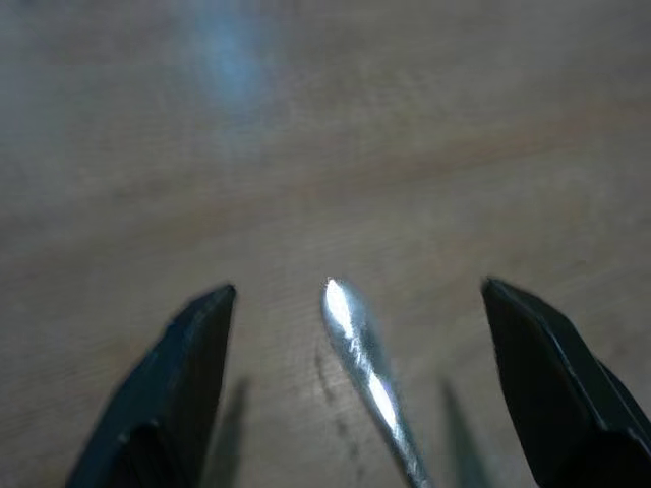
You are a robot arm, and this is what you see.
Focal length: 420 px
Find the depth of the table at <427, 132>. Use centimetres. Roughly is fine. ~25 cm
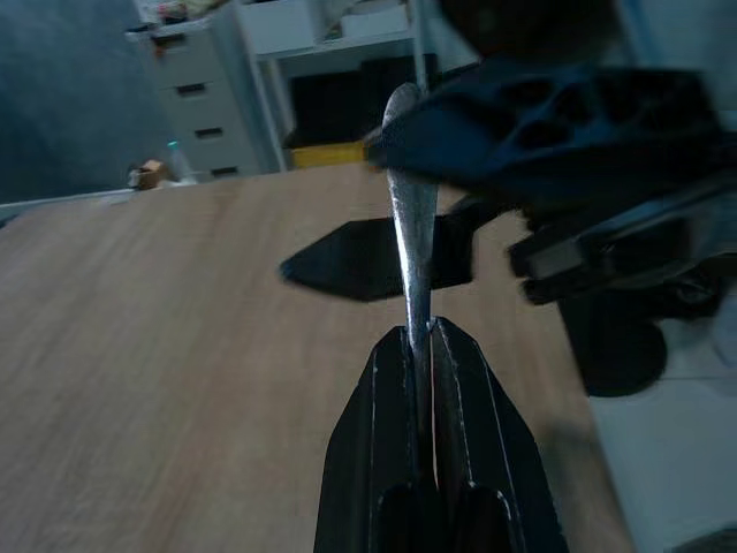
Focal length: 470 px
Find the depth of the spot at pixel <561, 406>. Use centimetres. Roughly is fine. ~26 cm
